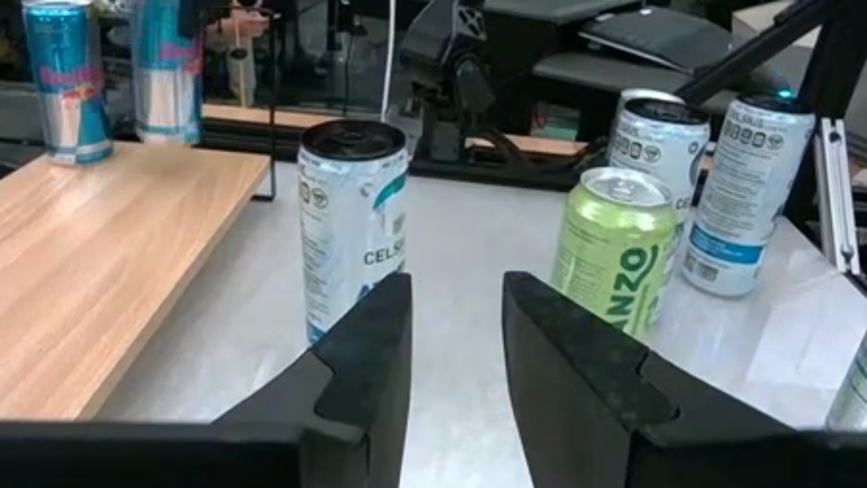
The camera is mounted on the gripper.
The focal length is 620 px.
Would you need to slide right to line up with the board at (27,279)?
No.
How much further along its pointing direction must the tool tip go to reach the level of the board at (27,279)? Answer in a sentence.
Looking down the gripper's axis, the fingertips are behind the board at (27,279) by 231 millimeters.
